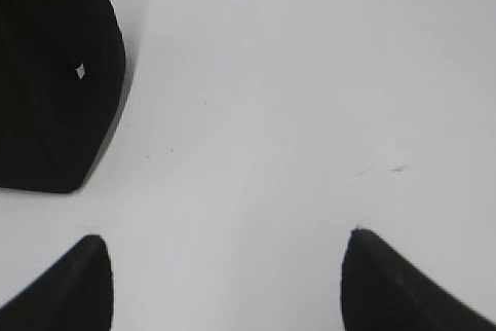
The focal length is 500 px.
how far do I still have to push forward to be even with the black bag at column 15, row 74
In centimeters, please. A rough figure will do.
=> 21
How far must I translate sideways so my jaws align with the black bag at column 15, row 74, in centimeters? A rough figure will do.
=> left 12
